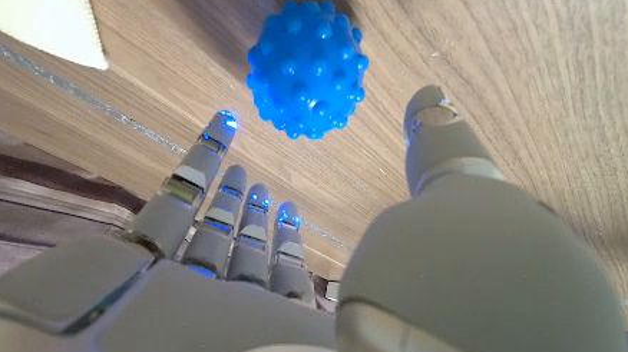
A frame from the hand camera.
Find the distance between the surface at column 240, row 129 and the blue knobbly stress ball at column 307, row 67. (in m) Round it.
0.16 meters
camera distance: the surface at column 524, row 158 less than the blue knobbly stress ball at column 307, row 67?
No
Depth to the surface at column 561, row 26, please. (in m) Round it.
0.16 meters
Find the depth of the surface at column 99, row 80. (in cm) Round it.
27 centimeters
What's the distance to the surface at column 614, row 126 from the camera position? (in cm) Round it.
21 centimeters
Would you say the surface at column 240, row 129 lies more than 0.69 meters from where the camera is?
No
